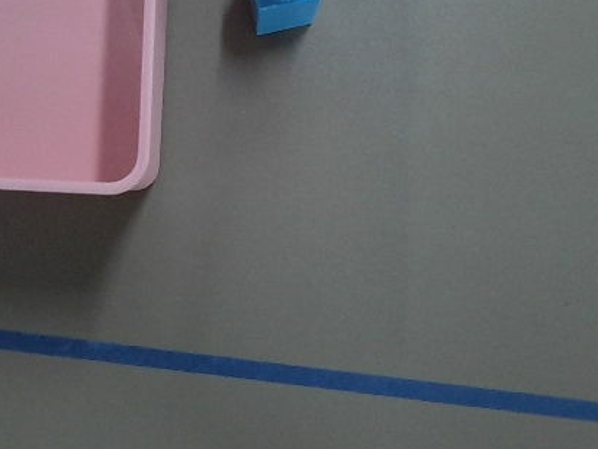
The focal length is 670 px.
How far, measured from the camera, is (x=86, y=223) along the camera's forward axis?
33.6 cm

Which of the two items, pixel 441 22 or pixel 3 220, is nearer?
pixel 3 220

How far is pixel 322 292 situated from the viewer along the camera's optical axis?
1.135 feet

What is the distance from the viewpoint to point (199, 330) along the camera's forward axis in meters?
0.340

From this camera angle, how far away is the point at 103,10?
0.339m

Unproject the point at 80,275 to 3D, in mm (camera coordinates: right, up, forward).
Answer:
(-111, -26, 335)

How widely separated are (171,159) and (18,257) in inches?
3.65

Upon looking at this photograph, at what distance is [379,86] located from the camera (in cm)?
35.2

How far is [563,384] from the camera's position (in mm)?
355

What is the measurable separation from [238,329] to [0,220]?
133 millimetres

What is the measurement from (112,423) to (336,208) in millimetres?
156

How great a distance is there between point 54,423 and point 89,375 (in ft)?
0.095

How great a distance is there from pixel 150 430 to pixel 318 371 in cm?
8.9

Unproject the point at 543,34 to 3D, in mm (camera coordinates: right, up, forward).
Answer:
(129, 101, 361)

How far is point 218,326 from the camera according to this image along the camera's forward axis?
341 millimetres

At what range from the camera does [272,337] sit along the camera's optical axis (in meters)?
0.343

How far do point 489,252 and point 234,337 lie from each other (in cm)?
13.8

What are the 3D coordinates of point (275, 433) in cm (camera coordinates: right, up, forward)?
(-1.2, -10.4, 34.1)

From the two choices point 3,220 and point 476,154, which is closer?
point 3,220

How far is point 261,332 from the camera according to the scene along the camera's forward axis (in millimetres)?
342
